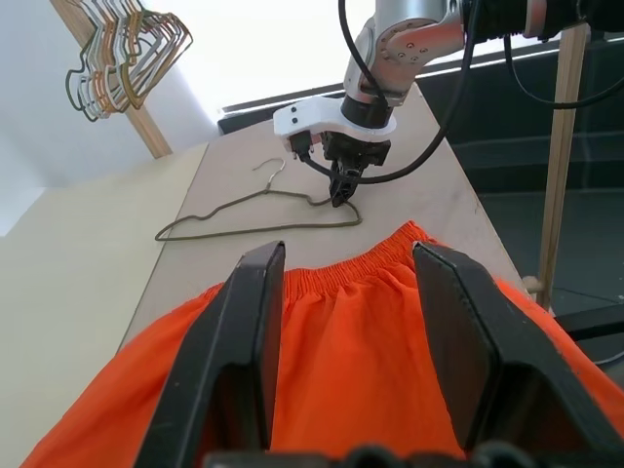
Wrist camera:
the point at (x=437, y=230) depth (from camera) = 378 millimetres
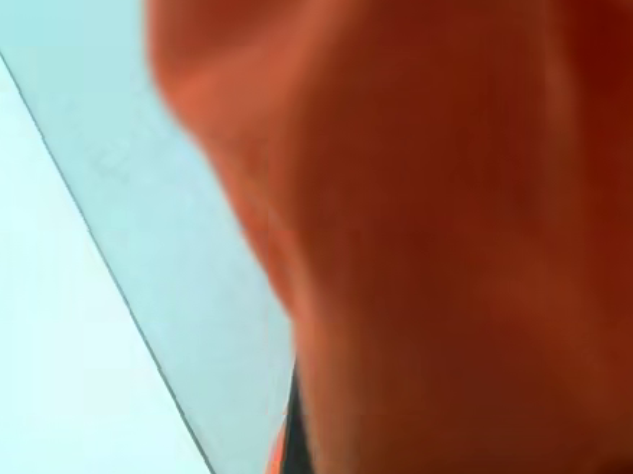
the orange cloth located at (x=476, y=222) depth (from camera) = 64 millimetres
